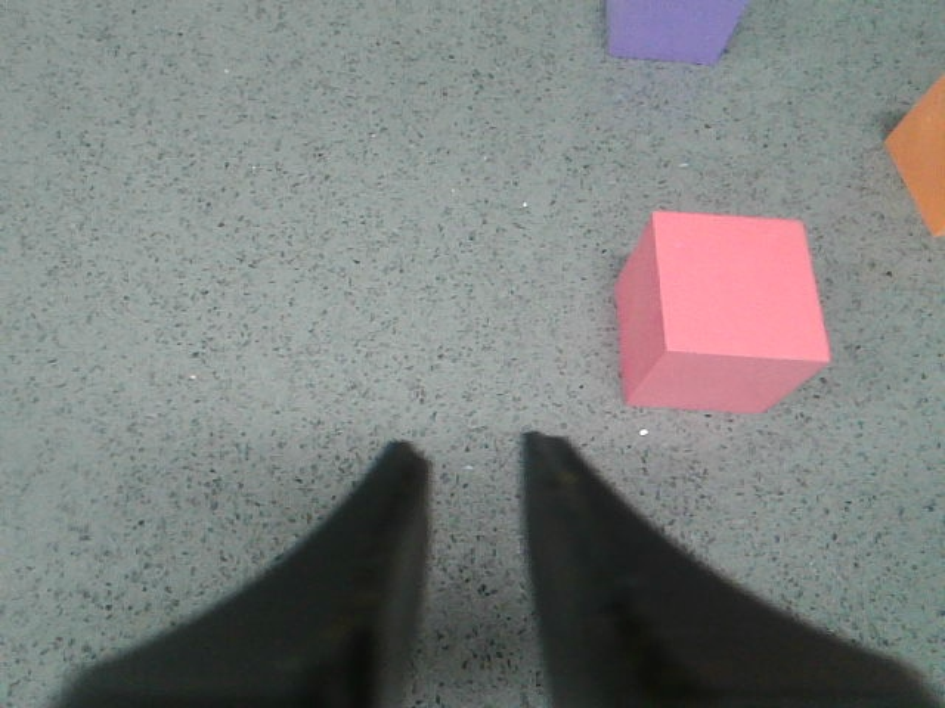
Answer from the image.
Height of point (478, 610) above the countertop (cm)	0
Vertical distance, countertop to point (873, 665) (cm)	22
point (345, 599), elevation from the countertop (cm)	21
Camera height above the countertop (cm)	29
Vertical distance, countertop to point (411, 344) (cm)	0
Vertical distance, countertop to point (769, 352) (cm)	6
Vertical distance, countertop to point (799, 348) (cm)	6
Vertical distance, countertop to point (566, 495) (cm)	19
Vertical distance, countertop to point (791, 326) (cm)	6
